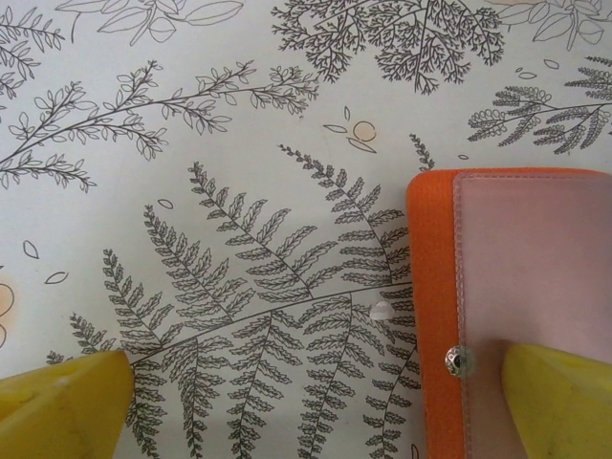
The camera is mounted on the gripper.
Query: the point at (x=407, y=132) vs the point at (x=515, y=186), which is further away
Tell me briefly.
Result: The point at (x=407, y=132), I'd say.
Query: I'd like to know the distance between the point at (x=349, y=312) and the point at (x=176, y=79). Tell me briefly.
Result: Somewhere around 95 mm.
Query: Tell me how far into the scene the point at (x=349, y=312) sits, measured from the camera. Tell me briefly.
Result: Maybe 112 mm.
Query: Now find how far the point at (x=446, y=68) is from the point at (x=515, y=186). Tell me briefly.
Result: ~54 mm
